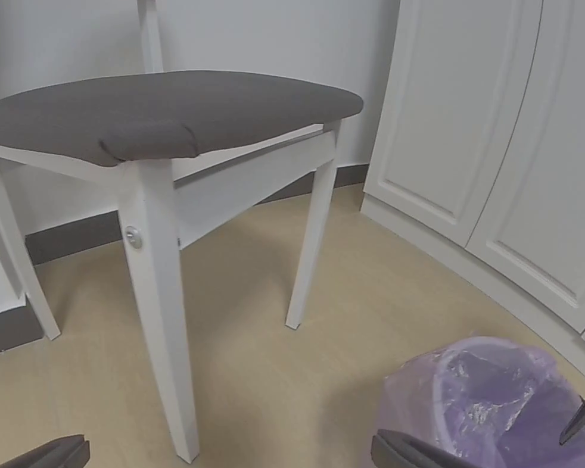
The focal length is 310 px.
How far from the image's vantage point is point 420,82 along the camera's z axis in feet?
2.833

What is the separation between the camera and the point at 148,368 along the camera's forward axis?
0.460m

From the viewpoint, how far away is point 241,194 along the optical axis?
0.243m

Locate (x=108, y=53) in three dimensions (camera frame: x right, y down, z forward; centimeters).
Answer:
(-38.8, -43.0, 57.8)

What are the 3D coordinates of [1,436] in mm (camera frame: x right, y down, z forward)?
(-438, 301, 270)

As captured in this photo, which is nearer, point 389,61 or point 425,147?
point 425,147

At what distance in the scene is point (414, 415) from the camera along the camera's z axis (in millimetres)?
251

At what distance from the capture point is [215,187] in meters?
0.209

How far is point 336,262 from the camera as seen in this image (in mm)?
854

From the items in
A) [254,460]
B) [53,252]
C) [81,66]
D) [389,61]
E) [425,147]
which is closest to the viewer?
[254,460]

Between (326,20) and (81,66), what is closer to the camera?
(81,66)

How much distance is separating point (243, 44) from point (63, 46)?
46.4cm

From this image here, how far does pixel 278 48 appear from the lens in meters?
0.873

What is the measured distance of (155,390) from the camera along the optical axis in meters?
0.425

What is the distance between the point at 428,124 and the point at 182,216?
89.7 cm

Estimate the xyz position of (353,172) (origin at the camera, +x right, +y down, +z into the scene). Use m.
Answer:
(0.269, -0.271, 1.380)

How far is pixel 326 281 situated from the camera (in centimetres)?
77.1

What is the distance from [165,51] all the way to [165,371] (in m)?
0.748

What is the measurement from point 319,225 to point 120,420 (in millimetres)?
440

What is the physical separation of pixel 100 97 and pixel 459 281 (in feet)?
3.197

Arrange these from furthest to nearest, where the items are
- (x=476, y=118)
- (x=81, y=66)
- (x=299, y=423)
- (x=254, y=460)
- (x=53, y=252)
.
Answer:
(x=476, y=118), (x=53, y=252), (x=81, y=66), (x=299, y=423), (x=254, y=460)

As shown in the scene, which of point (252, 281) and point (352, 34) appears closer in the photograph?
point (252, 281)

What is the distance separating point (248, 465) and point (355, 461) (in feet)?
0.537
